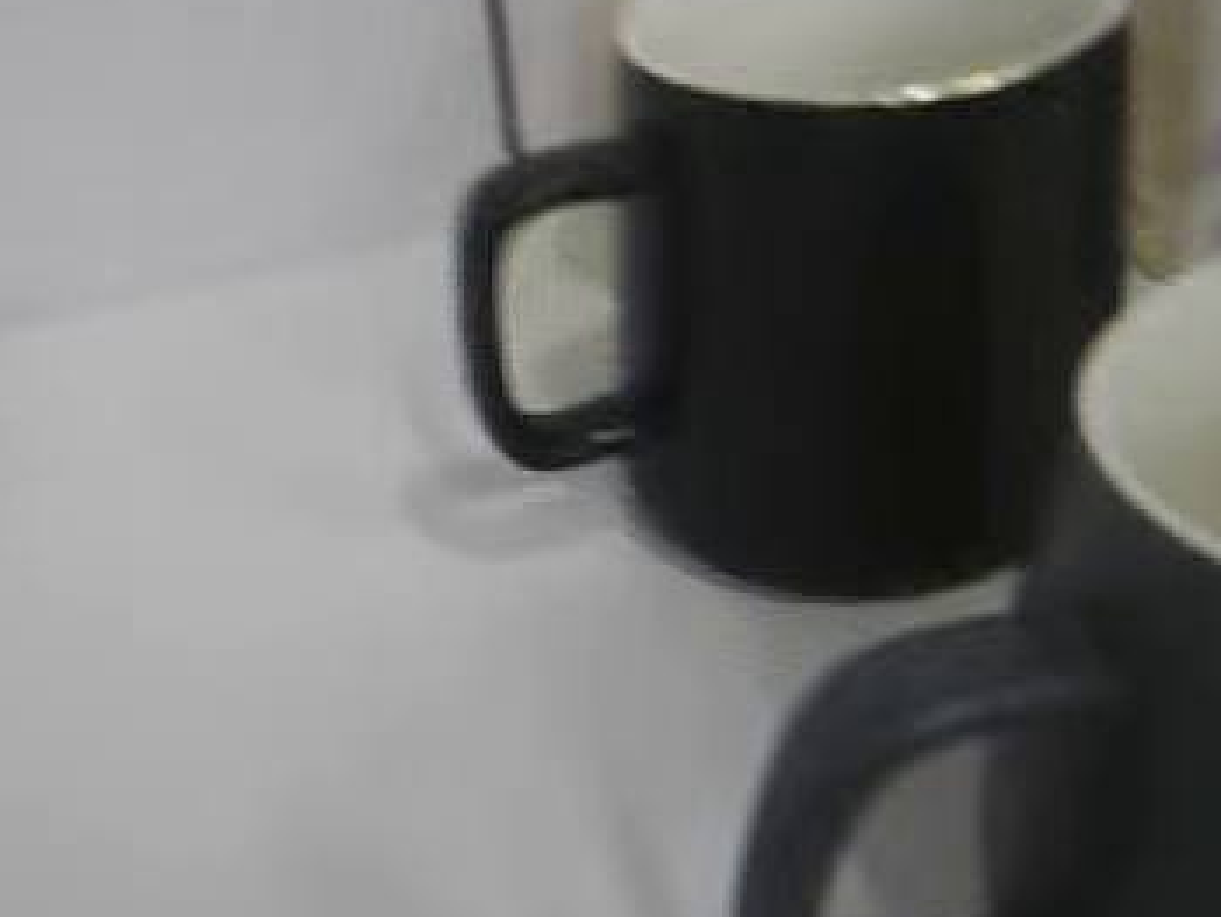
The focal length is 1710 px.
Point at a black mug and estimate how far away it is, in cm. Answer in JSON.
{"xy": [863, 172], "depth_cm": 24.8}
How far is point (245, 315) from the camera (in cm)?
40.6
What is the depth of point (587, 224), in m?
0.43
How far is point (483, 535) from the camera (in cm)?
31.9
